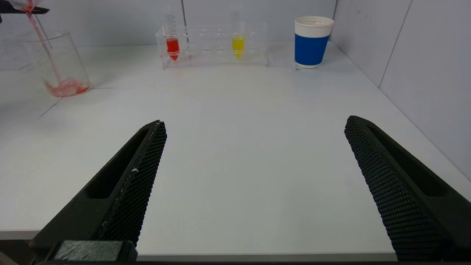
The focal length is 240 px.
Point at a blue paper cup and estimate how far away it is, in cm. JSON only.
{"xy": [313, 27], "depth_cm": 45.7}
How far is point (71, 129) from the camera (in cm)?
37.1
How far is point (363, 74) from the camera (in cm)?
49.5
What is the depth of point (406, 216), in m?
0.078
